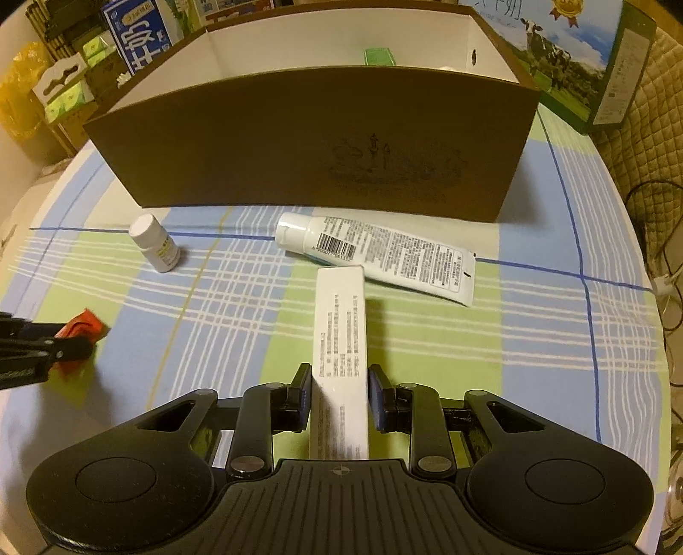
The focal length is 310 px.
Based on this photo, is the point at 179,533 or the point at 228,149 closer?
the point at 179,533

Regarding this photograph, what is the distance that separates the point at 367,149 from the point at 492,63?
156 millimetres

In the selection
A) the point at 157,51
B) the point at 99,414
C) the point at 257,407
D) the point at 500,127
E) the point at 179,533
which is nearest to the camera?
the point at 179,533

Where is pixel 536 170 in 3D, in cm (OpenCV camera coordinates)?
(18.9, -12.2, 25.2)

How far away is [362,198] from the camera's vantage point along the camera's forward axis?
0.761 ft

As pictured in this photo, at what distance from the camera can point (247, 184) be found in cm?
23.5

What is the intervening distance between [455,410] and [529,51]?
1.493 ft

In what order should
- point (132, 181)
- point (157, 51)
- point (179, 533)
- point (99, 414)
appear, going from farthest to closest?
point (157, 51) > point (132, 181) > point (99, 414) > point (179, 533)

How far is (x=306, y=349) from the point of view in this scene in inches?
7.75

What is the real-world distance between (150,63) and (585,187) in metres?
0.474

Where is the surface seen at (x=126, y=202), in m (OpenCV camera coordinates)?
(-0.244, -0.106, 0.292)

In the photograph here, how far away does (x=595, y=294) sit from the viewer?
18.9 cm

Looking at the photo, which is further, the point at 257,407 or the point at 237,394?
the point at 237,394

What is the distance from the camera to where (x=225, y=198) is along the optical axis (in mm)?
254

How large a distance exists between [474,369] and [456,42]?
0.363 metres

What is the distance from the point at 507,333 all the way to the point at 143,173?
0.319 m

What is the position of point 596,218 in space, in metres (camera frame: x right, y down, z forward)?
(0.237, -0.072, 0.221)

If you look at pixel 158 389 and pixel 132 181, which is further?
pixel 132 181

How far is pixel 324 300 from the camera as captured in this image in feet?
0.498

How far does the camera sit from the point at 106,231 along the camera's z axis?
276mm

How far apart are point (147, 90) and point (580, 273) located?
442 millimetres

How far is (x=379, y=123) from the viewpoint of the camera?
168mm

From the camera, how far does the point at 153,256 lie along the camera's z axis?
224 millimetres
